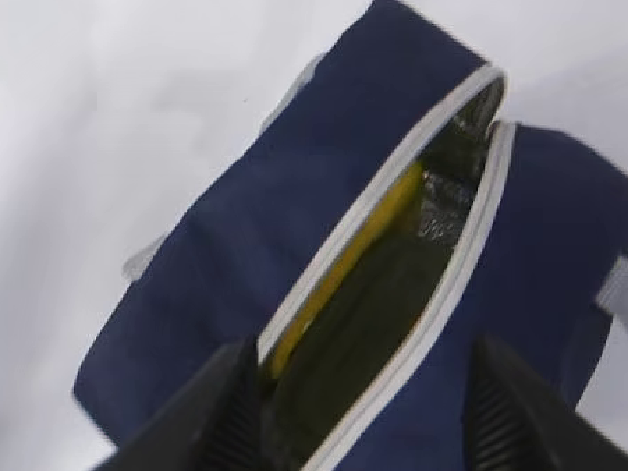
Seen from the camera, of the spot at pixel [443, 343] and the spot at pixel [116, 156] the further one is the spot at pixel [116, 156].
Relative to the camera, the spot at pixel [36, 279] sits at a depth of 48.5 cm.
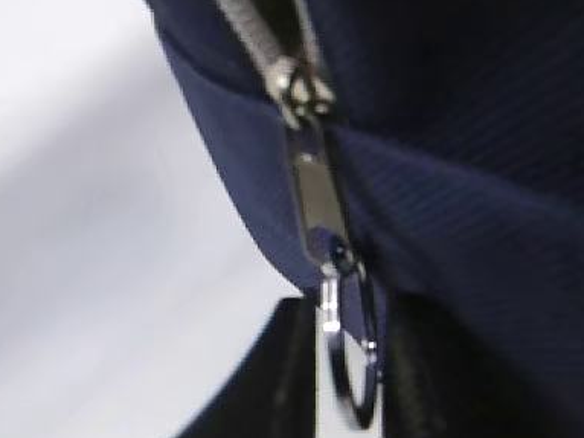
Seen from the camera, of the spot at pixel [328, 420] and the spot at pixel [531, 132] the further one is the spot at pixel [328, 420].
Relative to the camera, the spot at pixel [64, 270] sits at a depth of 25.3 cm.
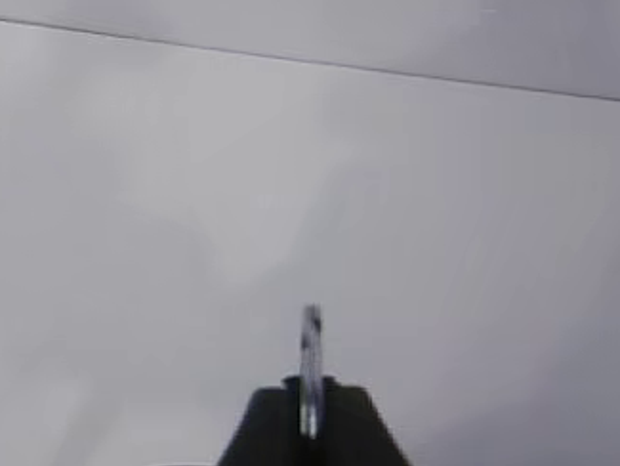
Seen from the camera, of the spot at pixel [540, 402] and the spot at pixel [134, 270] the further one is the spot at pixel [134, 270].
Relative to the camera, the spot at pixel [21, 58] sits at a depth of 48.9 cm.
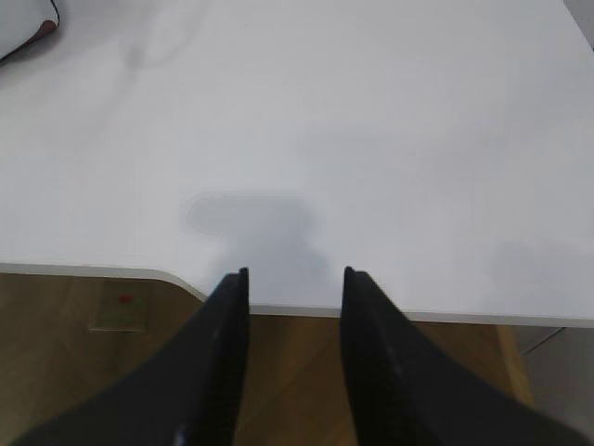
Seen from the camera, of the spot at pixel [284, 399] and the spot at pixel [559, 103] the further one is the spot at pixel [284, 399].
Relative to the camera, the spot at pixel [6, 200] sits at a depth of 35.6 cm.
